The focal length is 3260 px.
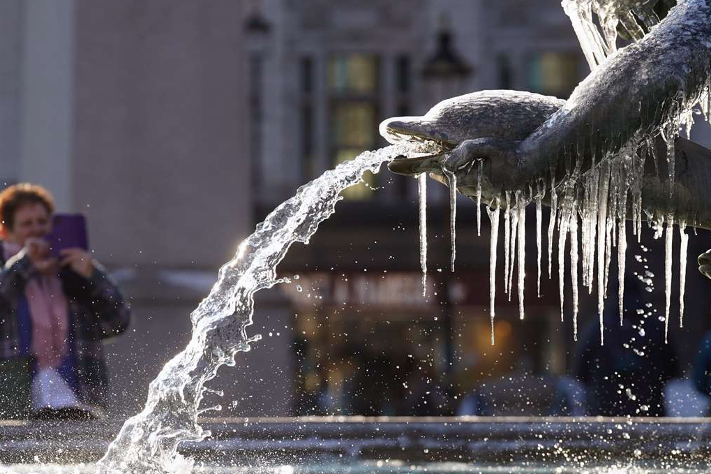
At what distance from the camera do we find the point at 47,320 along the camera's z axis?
42.3 ft

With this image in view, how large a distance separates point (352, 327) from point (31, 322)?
3733 cm

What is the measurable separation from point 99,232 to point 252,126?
29.7 meters

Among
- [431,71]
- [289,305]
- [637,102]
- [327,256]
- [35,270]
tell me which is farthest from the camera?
[327,256]

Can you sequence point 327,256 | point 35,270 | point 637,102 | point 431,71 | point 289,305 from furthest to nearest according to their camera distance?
1. point 327,256
2. point 431,71
3. point 289,305
4. point 35,270
5. point 637,102

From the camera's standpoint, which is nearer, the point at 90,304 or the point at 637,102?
the point at 637,102

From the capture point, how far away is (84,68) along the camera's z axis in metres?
22.0

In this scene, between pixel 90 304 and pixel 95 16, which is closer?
pixel 90 304

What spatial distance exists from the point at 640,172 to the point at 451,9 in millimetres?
46301

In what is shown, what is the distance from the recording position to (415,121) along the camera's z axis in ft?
20.8

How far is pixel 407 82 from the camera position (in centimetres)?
5253

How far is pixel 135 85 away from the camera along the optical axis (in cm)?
2205

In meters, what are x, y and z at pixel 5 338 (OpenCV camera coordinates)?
(-1.33, 0.39, 12.44)

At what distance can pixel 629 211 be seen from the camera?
21.3ft

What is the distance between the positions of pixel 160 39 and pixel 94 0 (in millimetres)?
518

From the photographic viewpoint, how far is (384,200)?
165ft

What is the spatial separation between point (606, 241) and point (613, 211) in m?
0.09

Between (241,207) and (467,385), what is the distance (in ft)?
60.3

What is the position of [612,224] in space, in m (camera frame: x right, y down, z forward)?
(0.50, -0.02, 6.39)

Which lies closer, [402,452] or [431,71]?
[402,452]

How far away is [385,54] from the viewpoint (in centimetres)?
5273

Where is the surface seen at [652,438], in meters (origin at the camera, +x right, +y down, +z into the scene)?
(0.84, 0.56, 9.18)

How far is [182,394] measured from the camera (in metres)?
9.59
